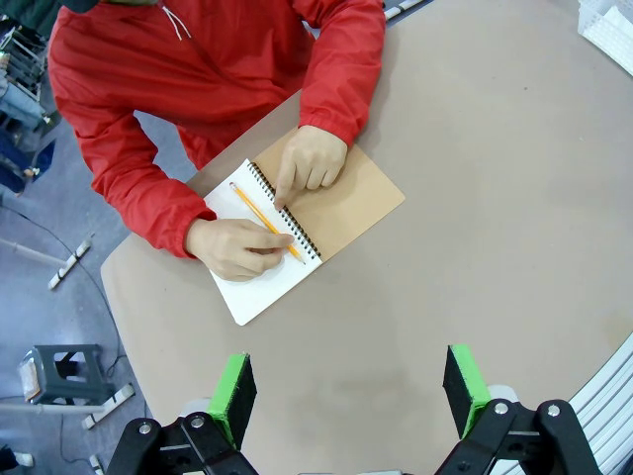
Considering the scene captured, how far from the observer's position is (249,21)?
0.491 m

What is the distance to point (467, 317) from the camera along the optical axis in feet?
1.262

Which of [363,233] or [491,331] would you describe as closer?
[491,331]

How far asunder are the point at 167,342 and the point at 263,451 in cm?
21.9

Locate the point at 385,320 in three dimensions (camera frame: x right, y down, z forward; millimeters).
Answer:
(82, 92, 415)

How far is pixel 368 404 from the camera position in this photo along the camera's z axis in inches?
15.42

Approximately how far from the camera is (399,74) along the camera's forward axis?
20.00 inches

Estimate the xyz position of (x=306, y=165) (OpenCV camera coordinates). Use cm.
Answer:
(-1.3, -9.7, 44.4)

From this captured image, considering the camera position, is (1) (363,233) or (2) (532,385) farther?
(1) (363,233)

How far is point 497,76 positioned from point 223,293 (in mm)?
518

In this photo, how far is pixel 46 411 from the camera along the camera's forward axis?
111.5cm

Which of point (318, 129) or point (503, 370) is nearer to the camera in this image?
point (503, 370)

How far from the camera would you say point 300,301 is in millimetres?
455

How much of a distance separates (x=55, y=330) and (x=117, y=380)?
71.3cm

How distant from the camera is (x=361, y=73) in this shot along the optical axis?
462 mm

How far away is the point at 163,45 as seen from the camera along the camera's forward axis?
44.1cm

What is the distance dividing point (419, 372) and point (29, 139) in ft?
13.496
